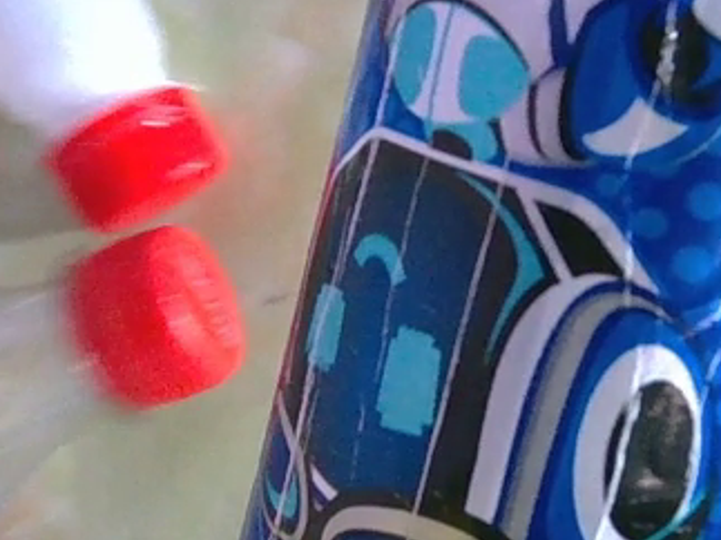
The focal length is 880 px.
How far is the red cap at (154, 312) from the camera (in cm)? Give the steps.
Real size ~ 2.7 cm
Endpoints: (129, 237), (183, 398)
Size in the image = sqrt((183 - 129)**2 + (398 - 237)**2) = 170 px
Distance = focal length * real size / size in the image = 880 * 2.7 / 170 = 14.0 cm
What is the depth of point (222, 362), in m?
0.142
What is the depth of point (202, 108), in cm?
18.7
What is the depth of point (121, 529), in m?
0.187
